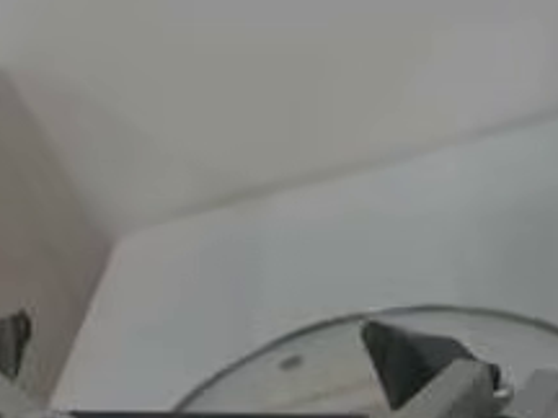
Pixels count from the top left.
Operator: which one closer to camera, point 533,264 or point 386,145?
Robot: Point 533,264
Operator: Can you estimate how far point 337,104 is from point 386,145?
Robot: 0.057 metres
Operator: I'm trying to tell which is farther from the camera, point 370,228 or point 9,189.
Robot: Point 9,189
Operator: Distance of point 337,303 from the lens?
Robot: 0.605 metres
Operator: Camera distance of point 391,225?
Robot: 0.672 metres
Operator: Estimate depth: point 337,104.
Robot: 0.762 metres
Operator: From point 370,228, how far is point 337,303?
Robot: 0.093 metres
Operator: Next, the distance between point 391,225 and point 533,264.
Robot: 0.125 metres
